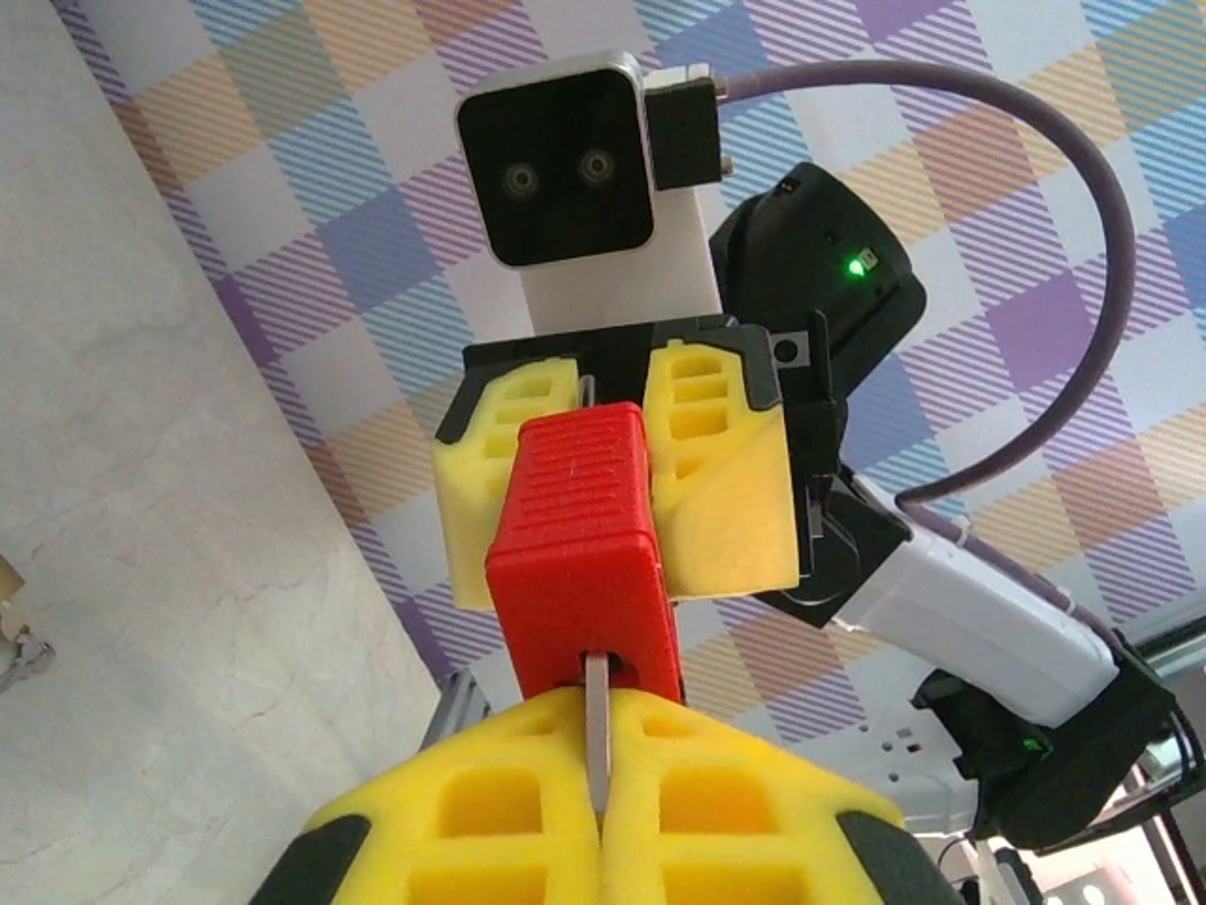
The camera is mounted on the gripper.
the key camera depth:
82 mm
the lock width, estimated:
20 mm
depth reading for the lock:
86 mm
